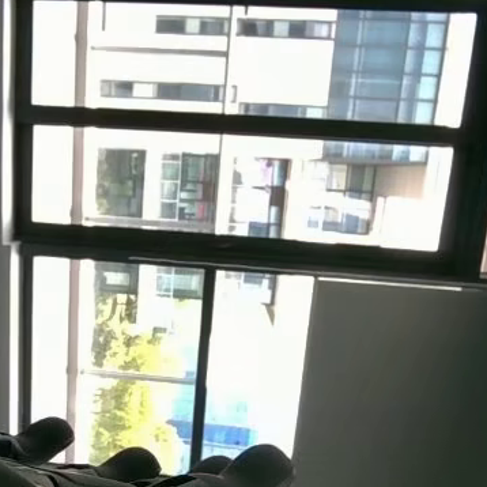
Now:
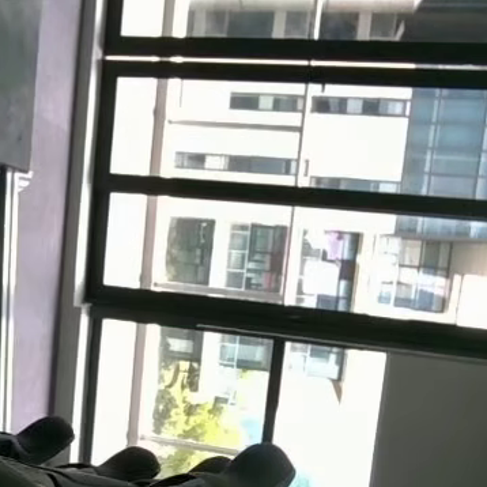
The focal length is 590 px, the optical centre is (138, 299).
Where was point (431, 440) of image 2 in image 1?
[356, 356]
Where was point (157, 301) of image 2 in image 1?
[88, 236]
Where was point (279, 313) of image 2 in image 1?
[211, 242]
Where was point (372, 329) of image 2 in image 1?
[300, 254]
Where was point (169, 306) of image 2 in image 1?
[101, 241]
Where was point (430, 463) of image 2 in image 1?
[354, 377]
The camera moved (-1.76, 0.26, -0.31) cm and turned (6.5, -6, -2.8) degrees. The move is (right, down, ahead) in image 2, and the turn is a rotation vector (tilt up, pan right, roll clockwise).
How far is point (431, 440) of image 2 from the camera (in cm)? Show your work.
Match in image 1: (356, 356)
Lens distortion: small
Without the rotation = (356, 356) rotated by (-6.5, 6, 2.8) degrees = (429, 442)
Parallax in x = 429 - 431 = -2 px, too small to triangulate
Depth ≈ 263.9 cm
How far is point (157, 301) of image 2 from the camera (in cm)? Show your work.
Match in image 1: (88, 236)
Lens distortion: small
Without the rotation = (88, 236) rotated by (-6.5, 6, 2.8) degrees = (152, 302)
Parallax in x = 152 - 157 = -5 px, too small to triangulate
Depth ≈ 284.6 cm
